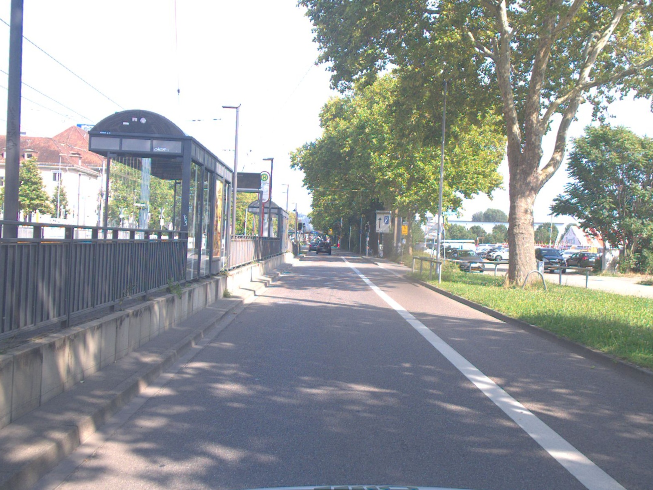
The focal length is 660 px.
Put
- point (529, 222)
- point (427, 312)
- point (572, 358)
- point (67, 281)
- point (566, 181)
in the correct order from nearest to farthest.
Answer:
1. point (67, 281)
2. point (572, 358)
3. point (427, 312)
4. point (529, 222)
5. point (566, 181)

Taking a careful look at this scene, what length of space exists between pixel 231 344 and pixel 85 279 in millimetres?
2959

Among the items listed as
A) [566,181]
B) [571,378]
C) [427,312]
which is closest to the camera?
[571,378]

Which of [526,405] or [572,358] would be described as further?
[572,358]

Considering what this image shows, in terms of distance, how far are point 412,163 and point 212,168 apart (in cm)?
3667

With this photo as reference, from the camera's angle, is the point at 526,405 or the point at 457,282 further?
the point at 457,282

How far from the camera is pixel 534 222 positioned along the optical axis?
22052 millimetres

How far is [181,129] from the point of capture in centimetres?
1185

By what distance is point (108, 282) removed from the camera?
7392 mm

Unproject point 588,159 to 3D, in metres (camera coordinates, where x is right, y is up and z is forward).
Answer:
(16.95, 5.28, 42.44)

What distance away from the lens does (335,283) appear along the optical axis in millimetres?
22594

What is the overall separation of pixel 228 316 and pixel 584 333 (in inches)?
249

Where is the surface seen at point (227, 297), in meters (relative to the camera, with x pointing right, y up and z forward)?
(-2.25, -1.15, 15.06)

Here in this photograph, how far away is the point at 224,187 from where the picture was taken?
15973 millimetres

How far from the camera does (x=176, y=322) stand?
1035 centimetres

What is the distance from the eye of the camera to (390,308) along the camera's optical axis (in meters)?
14.3

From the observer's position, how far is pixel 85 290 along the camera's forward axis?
21.9 ft

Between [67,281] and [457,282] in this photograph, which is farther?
[457,282]

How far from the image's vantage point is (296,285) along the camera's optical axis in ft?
70.1

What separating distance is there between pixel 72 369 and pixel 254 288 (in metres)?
12.0

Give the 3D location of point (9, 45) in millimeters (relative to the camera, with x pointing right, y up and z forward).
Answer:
(-2484, 1489, 5176)

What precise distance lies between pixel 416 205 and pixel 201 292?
1584 inches

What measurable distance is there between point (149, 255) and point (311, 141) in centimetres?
6017
